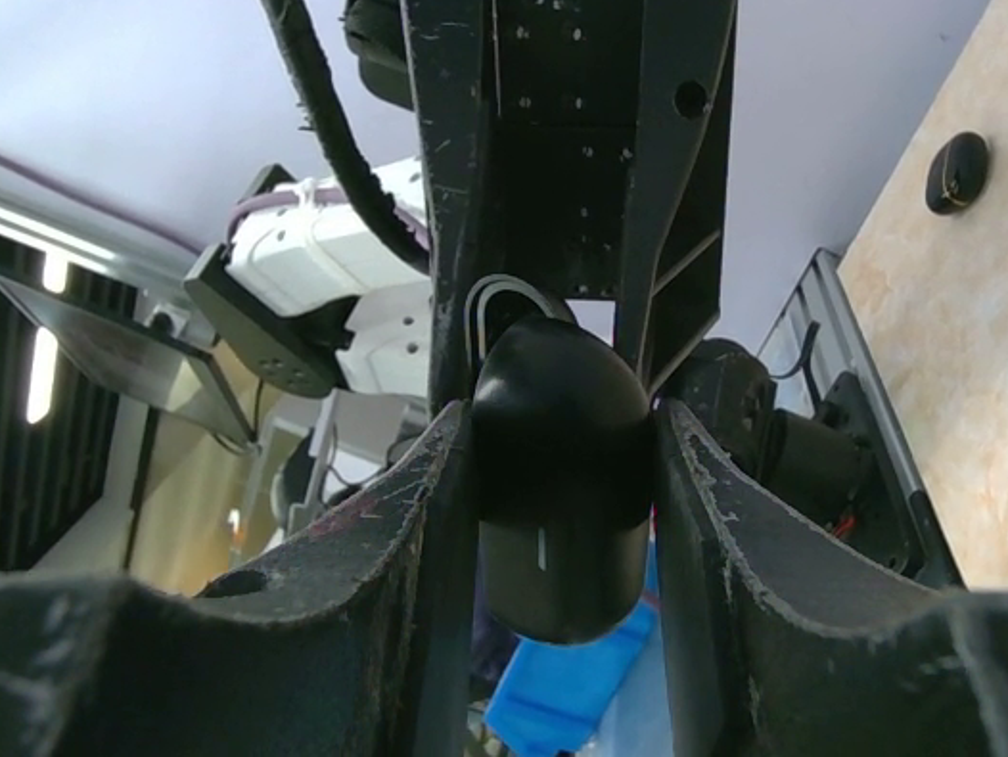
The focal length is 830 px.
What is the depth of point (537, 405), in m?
0.127
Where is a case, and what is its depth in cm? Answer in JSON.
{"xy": [558, 472], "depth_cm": 12.9}
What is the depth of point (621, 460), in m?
0.131
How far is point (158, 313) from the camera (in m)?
0.864
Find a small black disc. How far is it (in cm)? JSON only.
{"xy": [957, 173], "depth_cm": 52.9}
